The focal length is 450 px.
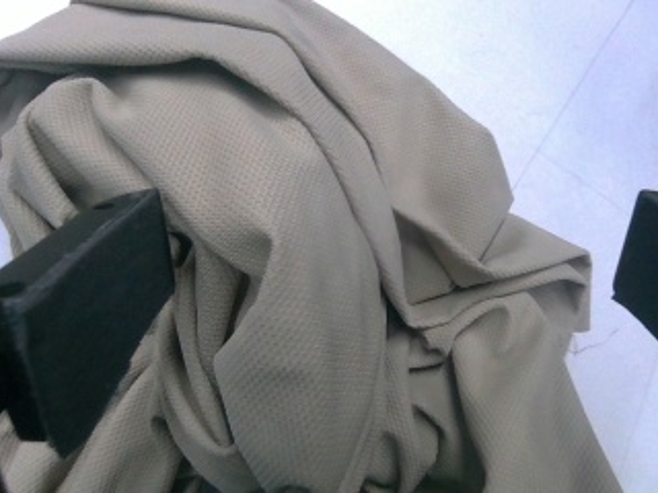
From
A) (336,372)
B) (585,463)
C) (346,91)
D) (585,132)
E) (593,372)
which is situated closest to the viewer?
(336,372)

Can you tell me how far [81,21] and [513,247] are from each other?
14.2cm

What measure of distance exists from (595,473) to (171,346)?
0.349ft

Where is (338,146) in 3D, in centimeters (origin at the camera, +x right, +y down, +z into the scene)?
(0.2, -2.3, 10.4)

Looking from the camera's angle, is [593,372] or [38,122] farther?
[593,372]

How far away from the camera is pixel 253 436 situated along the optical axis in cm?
8.2

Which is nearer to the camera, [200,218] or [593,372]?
[200,218]

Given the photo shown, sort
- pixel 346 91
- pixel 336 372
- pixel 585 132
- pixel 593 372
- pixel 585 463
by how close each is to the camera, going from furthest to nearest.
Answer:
pixel 585 132 → pixel 593 372 → pixel 346 91 → pixel 585 463 → pixel 336 372

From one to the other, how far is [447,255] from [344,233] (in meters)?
0.042

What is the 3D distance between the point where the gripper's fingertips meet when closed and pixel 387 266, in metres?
0.011

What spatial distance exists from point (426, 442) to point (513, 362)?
0.032m

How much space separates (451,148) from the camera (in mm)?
132

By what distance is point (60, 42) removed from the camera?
12.2cm

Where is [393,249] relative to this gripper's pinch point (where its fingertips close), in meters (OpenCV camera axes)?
(0.003, 0.005, 0.008)

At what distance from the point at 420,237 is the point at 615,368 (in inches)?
4.75

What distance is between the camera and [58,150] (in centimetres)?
11.0

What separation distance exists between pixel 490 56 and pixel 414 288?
176mm

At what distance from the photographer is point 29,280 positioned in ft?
0.188

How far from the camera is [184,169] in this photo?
0.300 ft

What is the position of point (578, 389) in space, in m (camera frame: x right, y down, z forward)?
(0.101, 0.058, 0.172)

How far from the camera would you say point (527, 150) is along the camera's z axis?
0.219 metres

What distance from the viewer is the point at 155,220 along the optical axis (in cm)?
8.1

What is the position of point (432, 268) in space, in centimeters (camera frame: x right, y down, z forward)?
(3.1, 0.6, 13.0)

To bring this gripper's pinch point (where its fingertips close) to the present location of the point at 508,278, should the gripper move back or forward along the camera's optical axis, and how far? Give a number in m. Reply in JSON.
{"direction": "forward", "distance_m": 0.024}

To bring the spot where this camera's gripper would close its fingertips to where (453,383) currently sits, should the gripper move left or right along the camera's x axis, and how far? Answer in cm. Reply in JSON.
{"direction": "right", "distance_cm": 2.2}

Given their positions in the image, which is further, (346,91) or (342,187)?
(346,91)

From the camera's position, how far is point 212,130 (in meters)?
0.096
